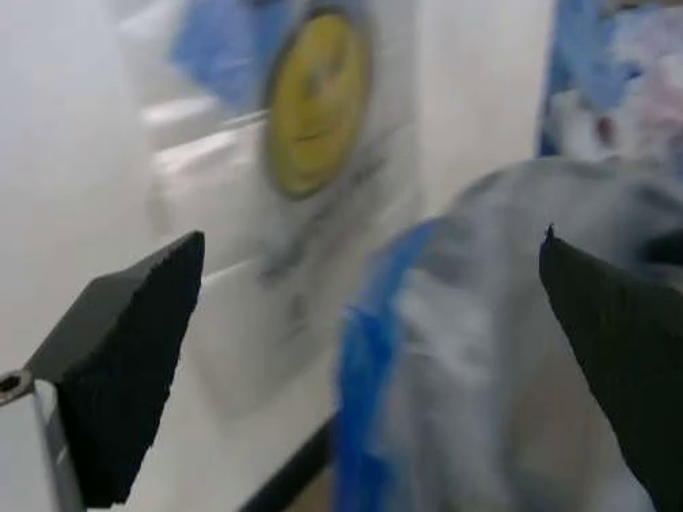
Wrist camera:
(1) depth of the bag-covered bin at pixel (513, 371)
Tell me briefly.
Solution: The range from the camera to the bag-covered bin at pixel (513, 371) is 21.0 centimetres.
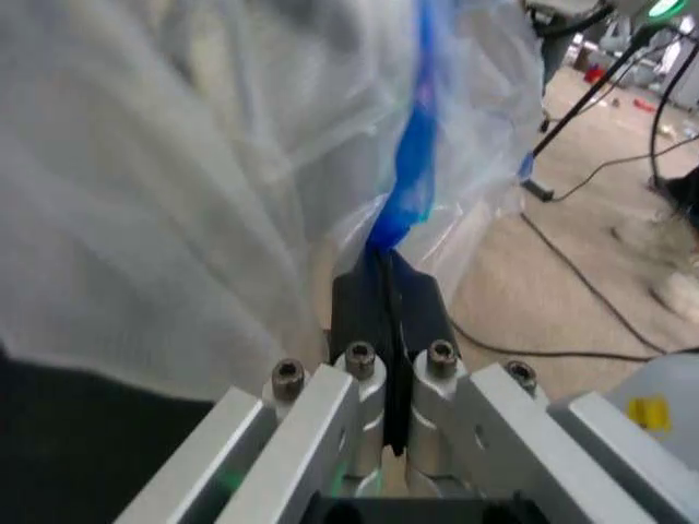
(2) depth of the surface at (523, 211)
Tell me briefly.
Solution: The range from the camera to the surface at (523, 211) is 115.0 centimetres.
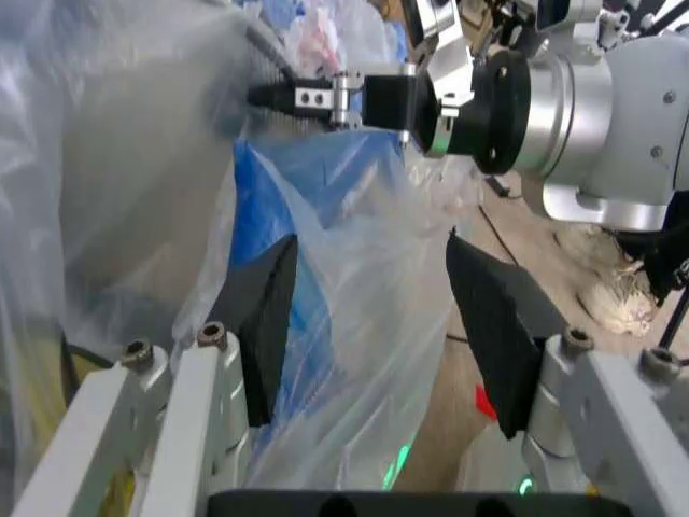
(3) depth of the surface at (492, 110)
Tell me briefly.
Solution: The range from the camera to the surface at (492, 110) is 25.8 centimetres.
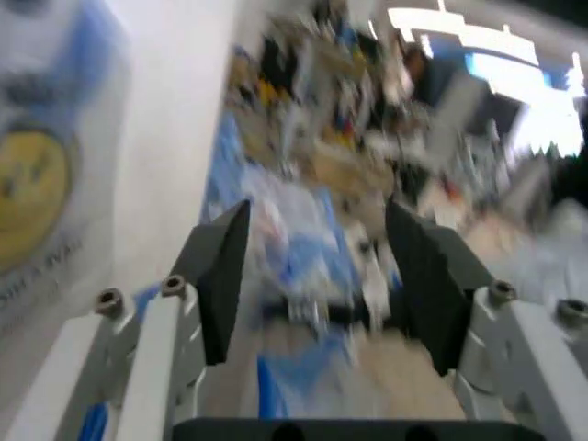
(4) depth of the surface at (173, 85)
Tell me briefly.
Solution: The range from the camera to the surface at (173, 85) is 54.0 centimetres.
